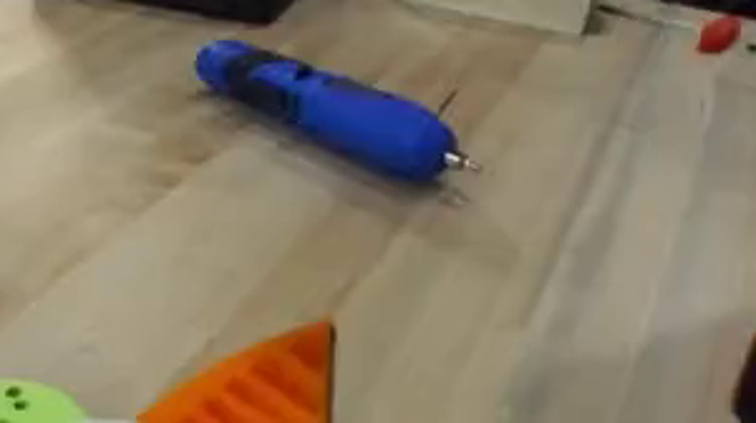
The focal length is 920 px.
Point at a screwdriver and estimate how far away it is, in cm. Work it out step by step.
Pixel: (364, 122)
Edge pixels: (327, 143), (349, 79)
Size in pixels = sqrt((349 - 327)^2 + (143 - 79)^2) = 68 px
Physical size: about 4.4 cm
Depth = focal length * physical size / size in pixels = 920 * 4.4 / 68 = 59.5 cm
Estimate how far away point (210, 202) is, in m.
0.552
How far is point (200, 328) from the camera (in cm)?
45.5
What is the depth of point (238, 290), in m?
0.482
